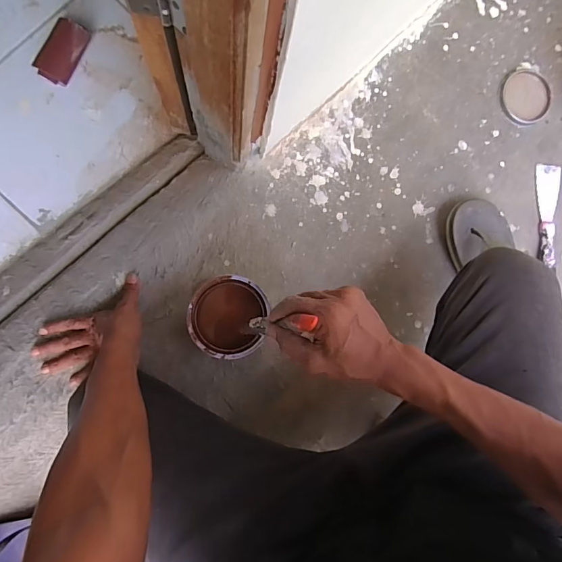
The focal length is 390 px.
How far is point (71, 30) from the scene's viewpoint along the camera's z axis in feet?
2.212

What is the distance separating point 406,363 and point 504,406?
8.9 cm

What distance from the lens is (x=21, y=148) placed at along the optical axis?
704 mm

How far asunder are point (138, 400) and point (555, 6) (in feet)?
3.051

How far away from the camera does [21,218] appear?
70.4 cm

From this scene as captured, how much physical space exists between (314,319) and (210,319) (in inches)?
10.05

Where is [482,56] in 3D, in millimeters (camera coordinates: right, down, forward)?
(351, -391, 684)

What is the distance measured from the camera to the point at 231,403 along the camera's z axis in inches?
24.46

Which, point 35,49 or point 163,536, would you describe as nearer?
point 163,536

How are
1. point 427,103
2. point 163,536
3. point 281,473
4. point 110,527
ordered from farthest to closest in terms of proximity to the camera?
point 427,103 → point 281,473 → point 163,536 → point 110,527

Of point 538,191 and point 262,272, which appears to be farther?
point 538,191

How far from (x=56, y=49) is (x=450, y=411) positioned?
82.1 cm

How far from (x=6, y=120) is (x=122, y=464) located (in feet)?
2.222

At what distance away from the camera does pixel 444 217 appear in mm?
681

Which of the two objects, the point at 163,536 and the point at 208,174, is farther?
the point at 208,174

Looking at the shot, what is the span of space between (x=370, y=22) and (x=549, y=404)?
0.600 meters

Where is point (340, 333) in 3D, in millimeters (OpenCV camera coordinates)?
(53, 46, 347)

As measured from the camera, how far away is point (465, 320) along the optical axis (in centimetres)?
48.3

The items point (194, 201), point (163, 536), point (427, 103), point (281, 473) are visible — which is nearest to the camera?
point (163, 536)

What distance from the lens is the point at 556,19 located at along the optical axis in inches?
27.52

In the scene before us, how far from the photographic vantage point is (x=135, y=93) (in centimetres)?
73.2

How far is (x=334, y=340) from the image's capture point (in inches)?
13.71

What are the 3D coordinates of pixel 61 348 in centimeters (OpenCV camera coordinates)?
(-31.5, 9.7, 56.4)
